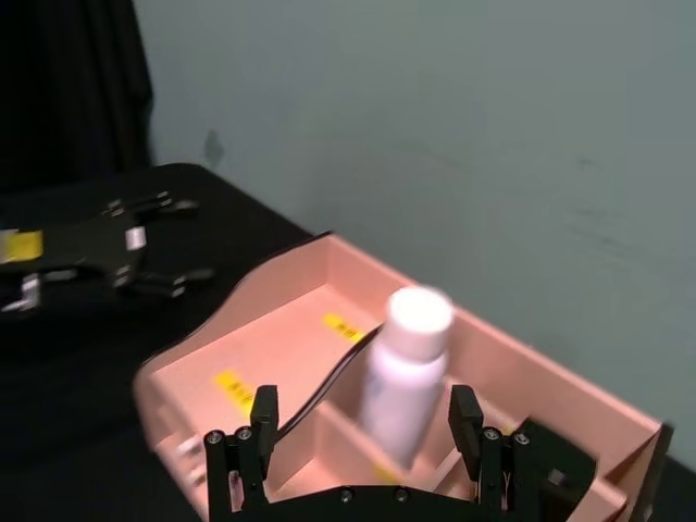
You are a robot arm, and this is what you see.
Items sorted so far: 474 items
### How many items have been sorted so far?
474 items

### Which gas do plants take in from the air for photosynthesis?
Carbon dioxide

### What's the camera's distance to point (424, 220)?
approx. 51.0 centimeters

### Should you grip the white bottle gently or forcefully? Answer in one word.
Gently

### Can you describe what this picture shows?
A white bottle stands in a pink divided organizer on a black surface, with black gripper fingers in front and another black robotic device off to the left against a grey-green wall.

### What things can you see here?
White bottle, pink organizer, black grippers, yellow labels, wall

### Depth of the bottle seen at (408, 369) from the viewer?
approx. 22.5 centimeters

